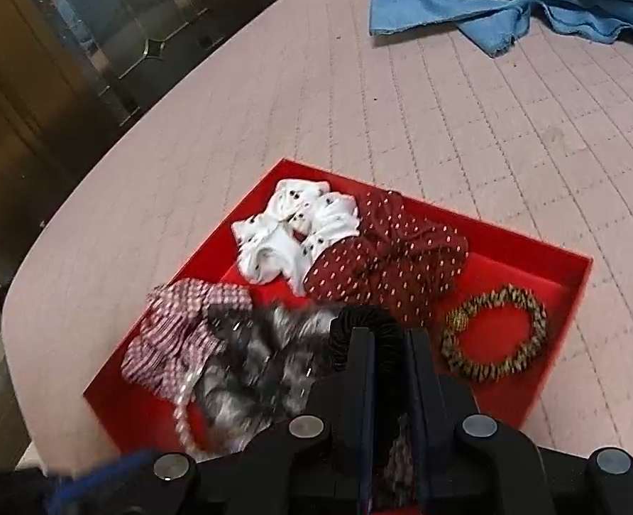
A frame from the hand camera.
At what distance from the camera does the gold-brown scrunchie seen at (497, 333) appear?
About 225 mm.
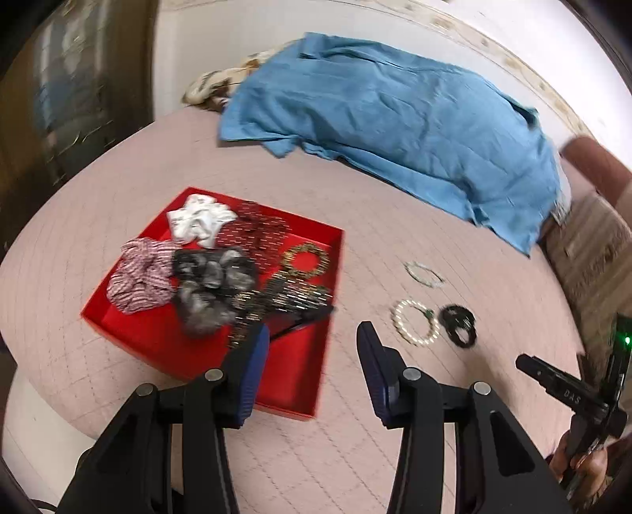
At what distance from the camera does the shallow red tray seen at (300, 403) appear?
About 193 mm.
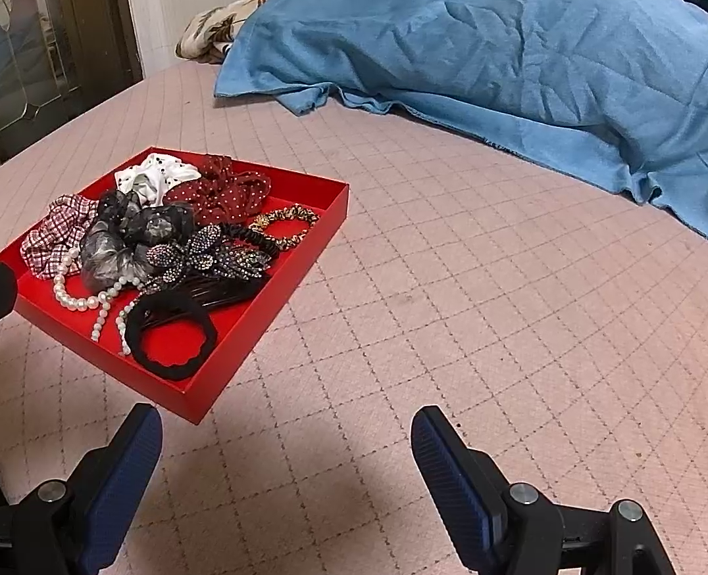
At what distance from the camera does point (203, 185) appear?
About 347 mm.
